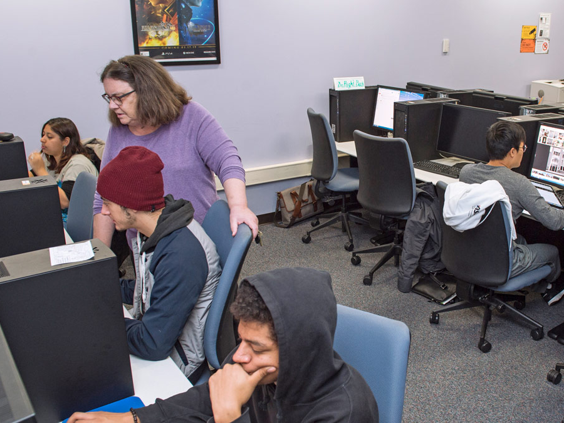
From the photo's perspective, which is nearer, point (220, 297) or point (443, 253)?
point (220, 297)

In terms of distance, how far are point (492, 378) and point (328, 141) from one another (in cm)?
190

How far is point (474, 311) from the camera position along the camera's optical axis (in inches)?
112

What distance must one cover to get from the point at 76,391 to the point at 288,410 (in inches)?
17.9

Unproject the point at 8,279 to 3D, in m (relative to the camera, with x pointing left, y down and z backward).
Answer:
(0.48, 0.12, -0.95)

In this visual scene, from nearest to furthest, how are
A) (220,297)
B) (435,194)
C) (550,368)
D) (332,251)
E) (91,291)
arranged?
(91,291) → (220,297) → (550,368) → (435,194) → (332,251)

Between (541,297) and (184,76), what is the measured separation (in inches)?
106

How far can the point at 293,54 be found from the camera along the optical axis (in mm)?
4046

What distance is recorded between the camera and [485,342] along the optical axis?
2.47 metres

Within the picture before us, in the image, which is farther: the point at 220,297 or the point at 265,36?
the point at 265,36

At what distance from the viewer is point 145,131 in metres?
1.90

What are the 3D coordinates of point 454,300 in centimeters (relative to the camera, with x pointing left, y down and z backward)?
(-97, 50, -297)

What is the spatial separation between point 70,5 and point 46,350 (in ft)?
9.41

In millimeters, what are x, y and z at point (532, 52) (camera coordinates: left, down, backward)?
(-2484, -1569, -5201)

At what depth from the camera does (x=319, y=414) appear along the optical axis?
3.15ft

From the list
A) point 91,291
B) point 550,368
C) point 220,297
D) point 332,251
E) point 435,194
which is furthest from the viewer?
point 332,251

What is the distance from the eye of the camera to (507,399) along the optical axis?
2140mm

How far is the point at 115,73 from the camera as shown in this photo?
180 cm

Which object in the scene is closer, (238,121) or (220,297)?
(220,297)

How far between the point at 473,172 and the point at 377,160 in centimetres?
63

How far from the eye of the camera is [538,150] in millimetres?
2925

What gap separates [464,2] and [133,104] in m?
3.83

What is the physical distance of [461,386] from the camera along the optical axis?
2233mm
